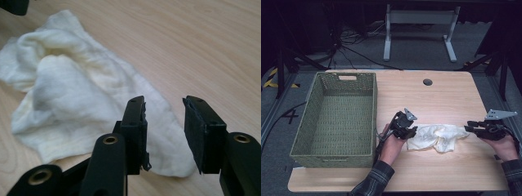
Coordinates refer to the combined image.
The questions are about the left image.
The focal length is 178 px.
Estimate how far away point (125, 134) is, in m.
0.07
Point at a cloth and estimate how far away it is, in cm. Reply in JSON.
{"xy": [71, 98], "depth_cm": 15.5}
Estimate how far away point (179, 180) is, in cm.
14.0
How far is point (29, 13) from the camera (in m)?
0.28
